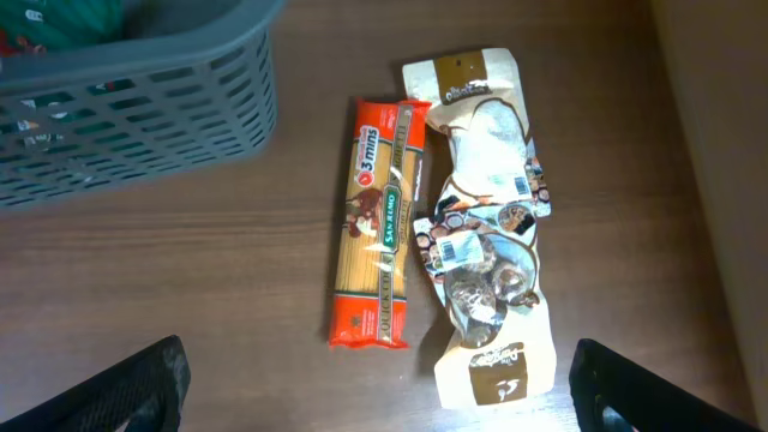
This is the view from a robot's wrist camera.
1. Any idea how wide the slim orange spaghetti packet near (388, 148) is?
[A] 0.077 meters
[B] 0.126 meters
A
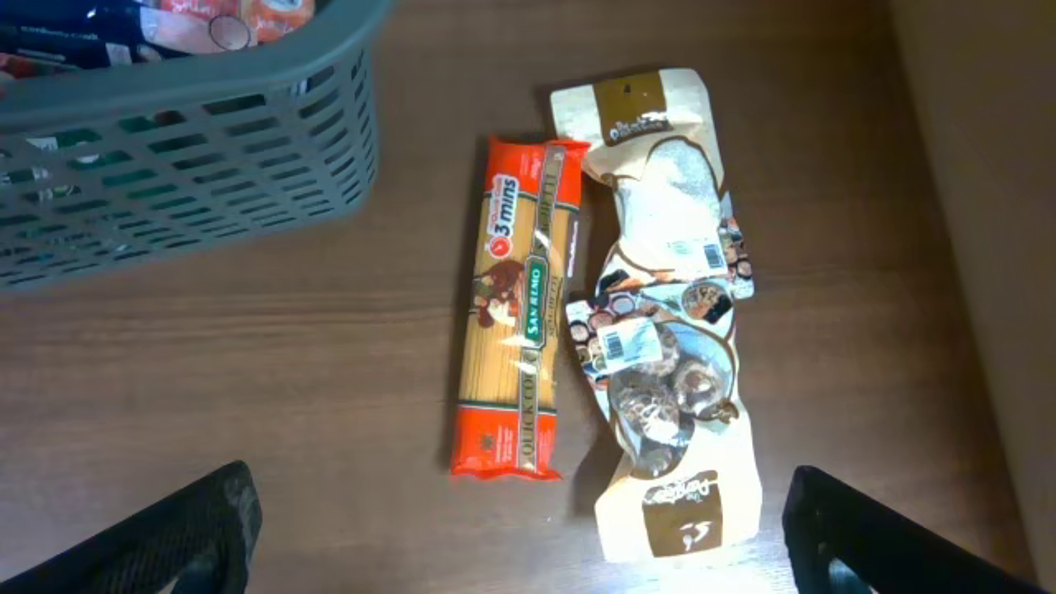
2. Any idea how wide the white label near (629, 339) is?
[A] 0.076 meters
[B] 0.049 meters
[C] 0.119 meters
B
